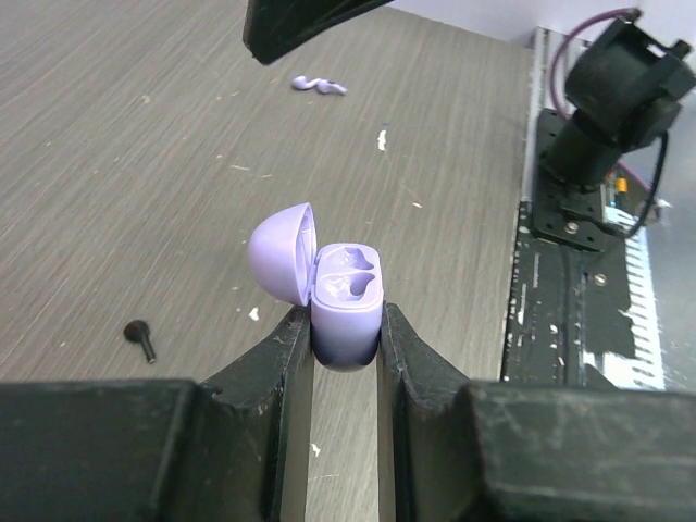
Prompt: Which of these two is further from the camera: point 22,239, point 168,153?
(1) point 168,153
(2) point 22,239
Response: (1) point 168,153

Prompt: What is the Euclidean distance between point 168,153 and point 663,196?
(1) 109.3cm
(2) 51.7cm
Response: (2) 51.7cm

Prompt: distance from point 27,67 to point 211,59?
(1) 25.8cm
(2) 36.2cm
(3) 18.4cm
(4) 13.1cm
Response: (3) 18.4cm

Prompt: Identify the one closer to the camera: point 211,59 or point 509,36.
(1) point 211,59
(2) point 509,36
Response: (1) point 211,59

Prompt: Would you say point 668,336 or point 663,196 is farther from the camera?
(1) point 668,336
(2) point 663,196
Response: (2) point 663,196

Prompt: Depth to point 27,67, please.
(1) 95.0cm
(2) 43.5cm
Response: (2) 43.5cm

